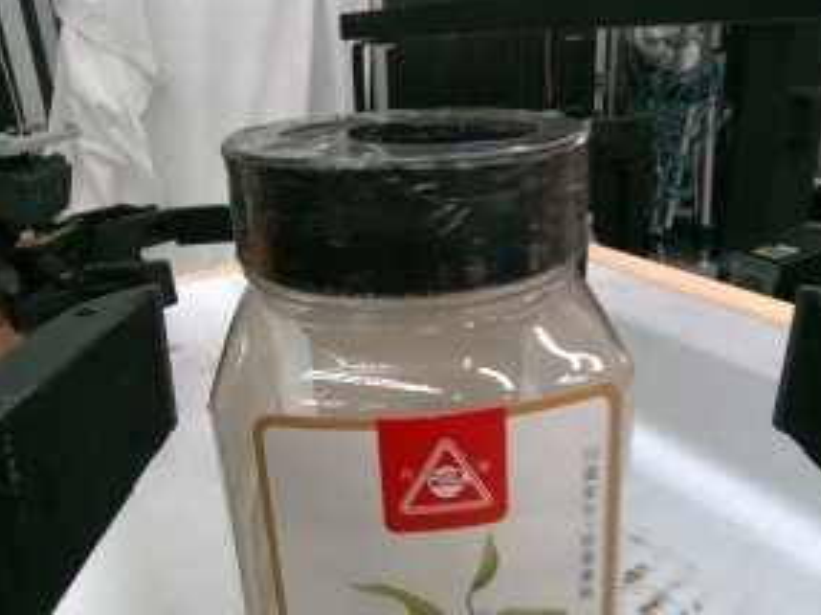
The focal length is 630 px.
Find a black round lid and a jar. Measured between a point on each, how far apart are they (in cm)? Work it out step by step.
Black round lid: at (414, 202), depth ≈ 8.6 cm
Jar: at (423, 383), depth ≈ 9.2 cm
Difference across the image ≈ 2.6 cm
Depth difference = 9.2 - 8.6 = 0.6 cm
Distance = √(difference across the image² + depth difference²) = √(2.6² + 0.6²) = 2.7 cm
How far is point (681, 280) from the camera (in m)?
0.570
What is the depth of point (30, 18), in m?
1.495
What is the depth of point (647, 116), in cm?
226.5
